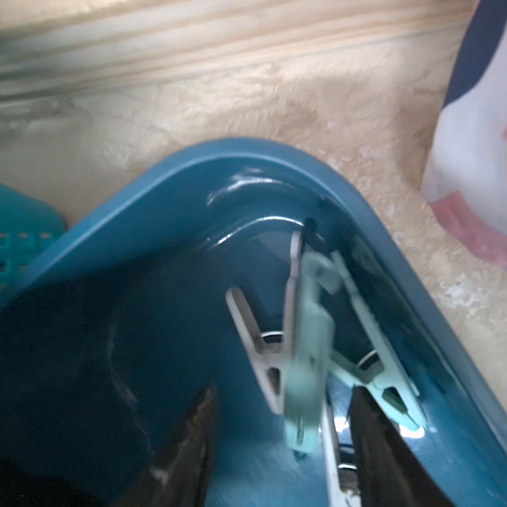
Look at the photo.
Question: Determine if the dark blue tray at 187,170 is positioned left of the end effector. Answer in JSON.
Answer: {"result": true}

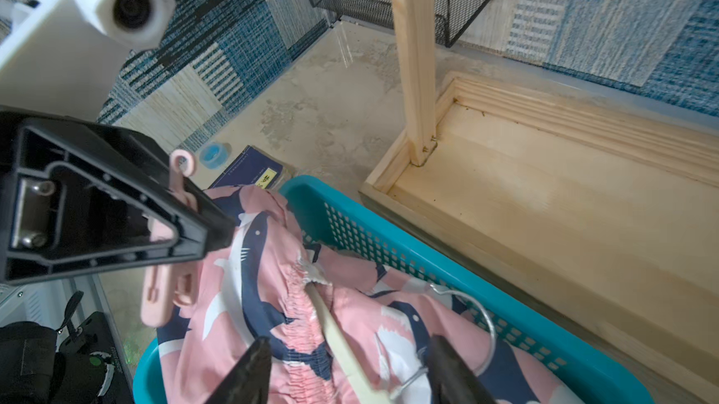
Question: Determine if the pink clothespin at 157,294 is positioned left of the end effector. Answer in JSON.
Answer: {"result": true}

